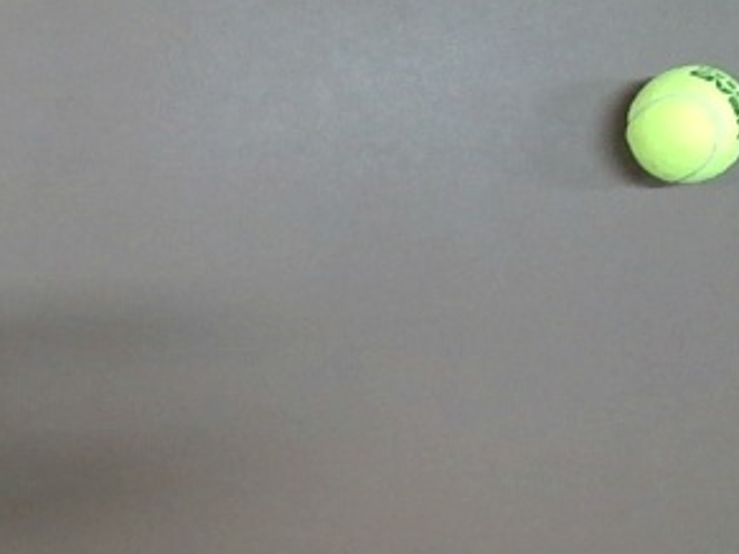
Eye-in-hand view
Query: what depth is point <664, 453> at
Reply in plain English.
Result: Estimated at 0.662 meters.
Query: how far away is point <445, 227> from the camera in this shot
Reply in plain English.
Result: Point <445, 227> sits about 0.625 meters away.
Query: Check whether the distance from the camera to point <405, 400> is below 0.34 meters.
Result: No.
